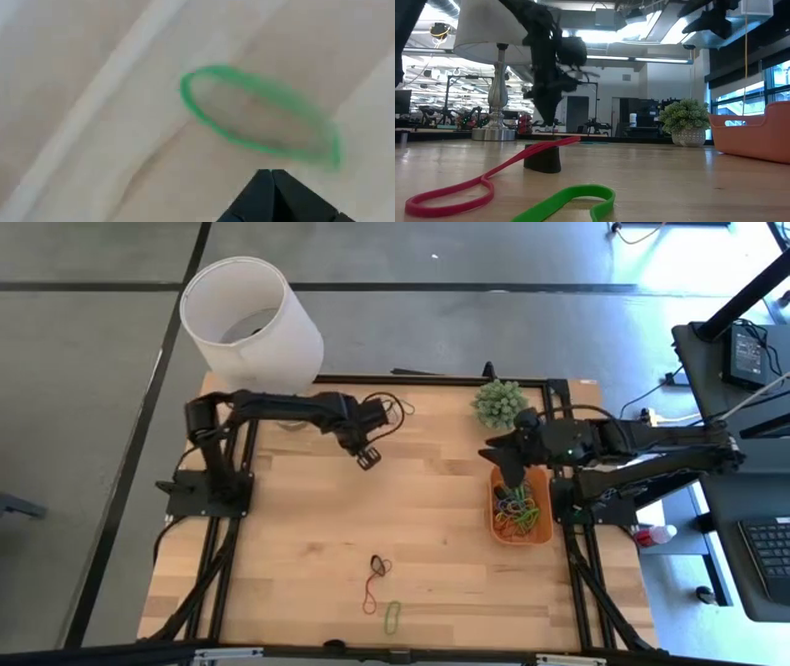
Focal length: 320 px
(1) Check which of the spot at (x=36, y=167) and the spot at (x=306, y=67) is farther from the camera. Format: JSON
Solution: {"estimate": "spot at (x=36, y=167)"}
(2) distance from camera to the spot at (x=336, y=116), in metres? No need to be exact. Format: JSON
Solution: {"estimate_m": 0.14}
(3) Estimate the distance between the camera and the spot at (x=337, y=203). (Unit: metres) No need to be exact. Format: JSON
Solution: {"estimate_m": 0.14}
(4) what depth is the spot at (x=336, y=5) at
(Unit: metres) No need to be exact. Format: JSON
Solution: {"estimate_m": 0.13}
